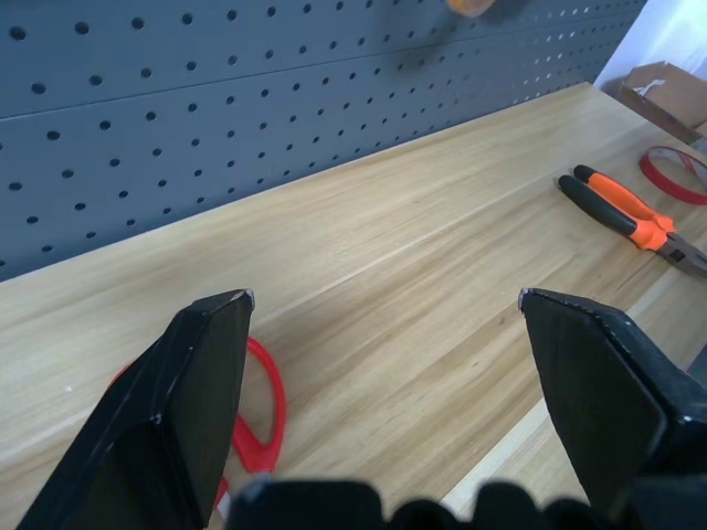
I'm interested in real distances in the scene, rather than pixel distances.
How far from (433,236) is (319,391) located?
0.156 metres

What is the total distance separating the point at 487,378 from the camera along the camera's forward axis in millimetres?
271

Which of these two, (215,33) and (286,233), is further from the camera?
(286,233)

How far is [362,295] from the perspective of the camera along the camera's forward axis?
29.1 cm

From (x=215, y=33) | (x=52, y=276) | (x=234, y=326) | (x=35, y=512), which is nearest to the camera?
(x=35, y=512)

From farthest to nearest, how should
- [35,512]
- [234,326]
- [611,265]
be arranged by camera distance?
[611,265], [234,326], [35,512]

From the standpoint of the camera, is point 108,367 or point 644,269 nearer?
point 108,367

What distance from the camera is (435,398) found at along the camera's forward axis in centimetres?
25.6

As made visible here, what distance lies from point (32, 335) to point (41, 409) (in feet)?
0.143

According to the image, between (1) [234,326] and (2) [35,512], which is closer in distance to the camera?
(2) [35,512]

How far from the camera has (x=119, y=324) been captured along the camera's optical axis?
24.4 cm

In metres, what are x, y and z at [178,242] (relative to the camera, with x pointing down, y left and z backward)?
(-0.017, 0.114, -0.287)

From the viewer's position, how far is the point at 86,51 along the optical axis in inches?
7.63

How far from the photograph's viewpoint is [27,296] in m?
0.244

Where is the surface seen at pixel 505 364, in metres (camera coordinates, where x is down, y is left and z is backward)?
(0.063, -0.100, -0.279)

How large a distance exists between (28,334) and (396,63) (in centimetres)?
29.7

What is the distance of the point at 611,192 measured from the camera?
411mm

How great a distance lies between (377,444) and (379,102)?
25.5 cm

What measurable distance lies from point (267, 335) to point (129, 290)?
0.283 feet

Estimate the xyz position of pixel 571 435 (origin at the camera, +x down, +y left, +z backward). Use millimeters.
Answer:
(32, -42, -81)

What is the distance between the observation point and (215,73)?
241 millimetres

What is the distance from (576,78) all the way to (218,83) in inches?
19.99

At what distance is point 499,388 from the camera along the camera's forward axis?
269 mm
